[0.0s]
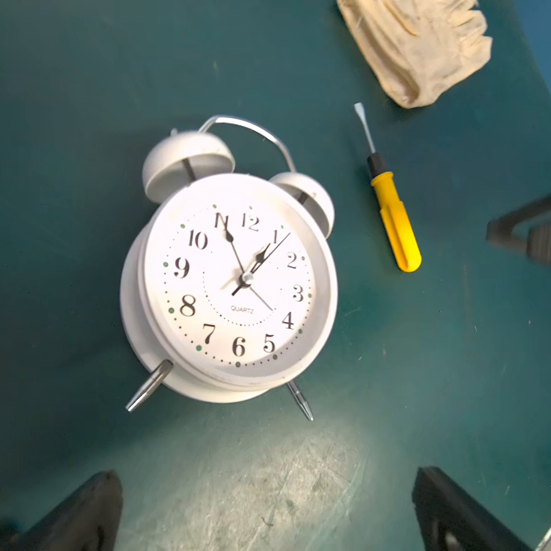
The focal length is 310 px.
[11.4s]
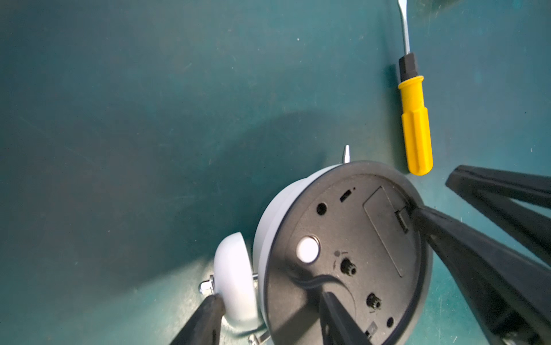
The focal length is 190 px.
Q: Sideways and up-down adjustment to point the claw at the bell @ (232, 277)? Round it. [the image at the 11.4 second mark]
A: Left by 2 centimetres, then up by 1 centimetre.
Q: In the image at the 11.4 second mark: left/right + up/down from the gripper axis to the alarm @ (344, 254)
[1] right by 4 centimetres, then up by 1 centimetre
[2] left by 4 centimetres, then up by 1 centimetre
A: [1]
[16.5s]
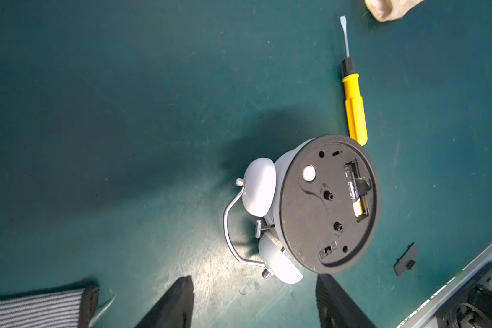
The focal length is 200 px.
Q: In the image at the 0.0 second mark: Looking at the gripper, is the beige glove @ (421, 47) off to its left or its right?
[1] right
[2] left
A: [1]
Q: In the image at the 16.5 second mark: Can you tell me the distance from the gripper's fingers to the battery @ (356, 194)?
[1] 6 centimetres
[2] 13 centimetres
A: [2]
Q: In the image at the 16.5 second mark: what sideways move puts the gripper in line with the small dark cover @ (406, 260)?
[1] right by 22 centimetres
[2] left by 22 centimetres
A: [1]
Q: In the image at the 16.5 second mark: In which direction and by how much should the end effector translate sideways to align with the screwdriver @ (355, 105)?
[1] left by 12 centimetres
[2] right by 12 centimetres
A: [2]
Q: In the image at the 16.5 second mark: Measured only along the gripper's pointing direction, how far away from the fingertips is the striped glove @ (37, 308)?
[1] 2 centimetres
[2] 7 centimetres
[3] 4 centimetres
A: [1]
